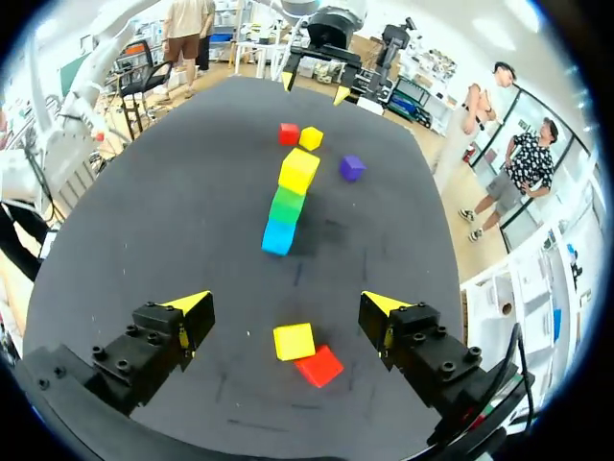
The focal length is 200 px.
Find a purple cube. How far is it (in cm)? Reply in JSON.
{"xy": [352, 167], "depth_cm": 31.1}
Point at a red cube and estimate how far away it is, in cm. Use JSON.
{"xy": [320, 367], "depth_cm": 14.4}
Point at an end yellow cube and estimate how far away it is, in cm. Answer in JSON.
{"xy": [312, 136], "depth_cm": 34.5}
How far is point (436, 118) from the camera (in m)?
3.090
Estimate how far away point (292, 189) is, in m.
0.207
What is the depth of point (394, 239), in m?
0.274
